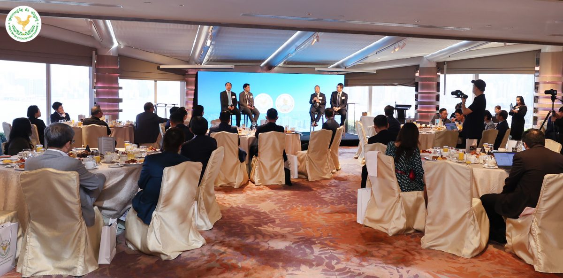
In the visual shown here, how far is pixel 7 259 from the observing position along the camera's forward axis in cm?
340

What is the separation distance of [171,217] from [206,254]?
17.7 inches

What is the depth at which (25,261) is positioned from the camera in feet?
10.9

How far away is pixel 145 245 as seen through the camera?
3.81 meters

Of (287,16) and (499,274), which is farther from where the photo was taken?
(287,16)

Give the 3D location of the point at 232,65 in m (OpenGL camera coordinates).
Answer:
(-1.79, 2.64, -16.33)

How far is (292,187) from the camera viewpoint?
267 inches

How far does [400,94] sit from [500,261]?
14494 millimetres

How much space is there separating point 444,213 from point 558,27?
5185mm

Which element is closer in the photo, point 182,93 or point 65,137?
point 65,137

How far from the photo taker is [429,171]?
157 inches

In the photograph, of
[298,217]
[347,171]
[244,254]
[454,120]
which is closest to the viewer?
[244,254]

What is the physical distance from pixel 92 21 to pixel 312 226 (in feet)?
21.8

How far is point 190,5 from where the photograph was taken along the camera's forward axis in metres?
6.14

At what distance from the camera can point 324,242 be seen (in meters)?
4.31

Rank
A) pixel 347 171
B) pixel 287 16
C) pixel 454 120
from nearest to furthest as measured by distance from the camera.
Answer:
pixel 287 16, pixel 347 171, pixel 454 120

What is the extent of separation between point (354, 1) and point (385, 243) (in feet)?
10.4

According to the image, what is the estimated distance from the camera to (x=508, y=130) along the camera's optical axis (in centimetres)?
761

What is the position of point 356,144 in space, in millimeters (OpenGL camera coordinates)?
(2185, -170, -13117)

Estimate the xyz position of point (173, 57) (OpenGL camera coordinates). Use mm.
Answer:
(-3934, 2957, -16516)

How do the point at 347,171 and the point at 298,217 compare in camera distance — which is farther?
the point at 347,171

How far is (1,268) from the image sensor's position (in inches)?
132

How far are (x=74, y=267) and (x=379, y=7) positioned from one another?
4.88 meters
